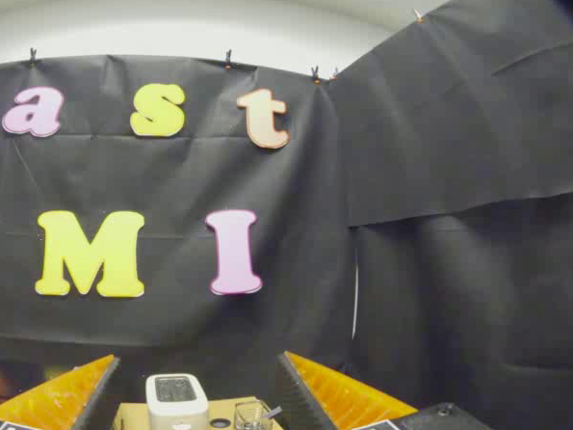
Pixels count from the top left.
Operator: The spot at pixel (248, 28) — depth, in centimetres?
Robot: 135.8
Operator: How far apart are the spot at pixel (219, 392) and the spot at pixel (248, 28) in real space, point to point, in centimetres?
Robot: 184.2
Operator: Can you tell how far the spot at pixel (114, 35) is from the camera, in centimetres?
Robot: 102.6
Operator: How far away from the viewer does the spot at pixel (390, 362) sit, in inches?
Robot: 34.4
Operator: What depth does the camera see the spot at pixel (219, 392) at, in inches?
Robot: 33.8
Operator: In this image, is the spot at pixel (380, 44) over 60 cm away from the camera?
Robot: yes
